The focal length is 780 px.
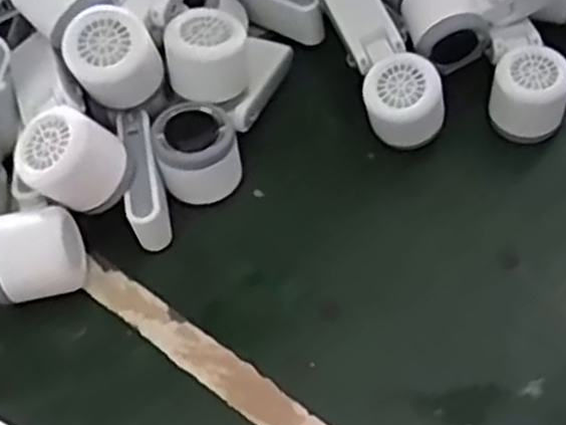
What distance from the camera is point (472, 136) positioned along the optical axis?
1.995ft

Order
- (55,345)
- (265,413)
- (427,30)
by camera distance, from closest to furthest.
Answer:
(265,413) → (55,345) → (427,30)

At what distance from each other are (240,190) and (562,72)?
0.259 metres

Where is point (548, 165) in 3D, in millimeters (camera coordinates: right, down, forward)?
(208, -38, 599)

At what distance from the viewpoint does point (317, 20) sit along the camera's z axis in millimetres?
672

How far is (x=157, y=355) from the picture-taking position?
529 mm

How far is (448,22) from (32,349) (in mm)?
378

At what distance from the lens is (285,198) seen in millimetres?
607

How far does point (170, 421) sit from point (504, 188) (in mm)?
301

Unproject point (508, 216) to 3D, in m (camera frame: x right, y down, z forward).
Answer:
(0.171, 0.003, 0.579)

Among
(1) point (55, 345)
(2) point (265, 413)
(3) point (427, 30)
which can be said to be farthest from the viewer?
(3) point (427, 30)

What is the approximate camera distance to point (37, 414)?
0.519 m

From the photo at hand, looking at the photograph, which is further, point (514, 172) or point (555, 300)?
point (514, 172)

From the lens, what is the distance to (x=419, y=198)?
23.71 inches

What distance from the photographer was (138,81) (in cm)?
56.9

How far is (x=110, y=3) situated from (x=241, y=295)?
227 millimetres

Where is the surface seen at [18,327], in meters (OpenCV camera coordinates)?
(-0.178, 0.079, 0.559)

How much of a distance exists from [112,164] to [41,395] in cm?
15.8

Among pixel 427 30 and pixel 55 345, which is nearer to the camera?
pixel 55 345

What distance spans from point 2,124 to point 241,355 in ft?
0.833

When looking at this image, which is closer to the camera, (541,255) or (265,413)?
(265,413)

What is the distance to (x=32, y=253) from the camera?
1.728 feet

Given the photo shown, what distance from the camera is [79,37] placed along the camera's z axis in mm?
567
